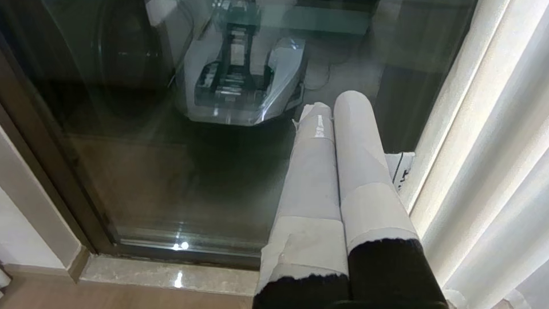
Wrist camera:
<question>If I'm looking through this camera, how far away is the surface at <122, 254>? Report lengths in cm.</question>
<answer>120.1</answer>
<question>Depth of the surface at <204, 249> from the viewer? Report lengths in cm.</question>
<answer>118.1</answer>
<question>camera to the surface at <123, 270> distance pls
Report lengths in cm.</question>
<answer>118.5</answer>
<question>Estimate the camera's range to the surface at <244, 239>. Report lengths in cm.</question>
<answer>115.1</answer>
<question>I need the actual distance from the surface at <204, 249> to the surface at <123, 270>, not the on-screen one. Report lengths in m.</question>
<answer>0.254</answer>
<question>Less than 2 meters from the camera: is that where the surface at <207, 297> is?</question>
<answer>yes</answer>
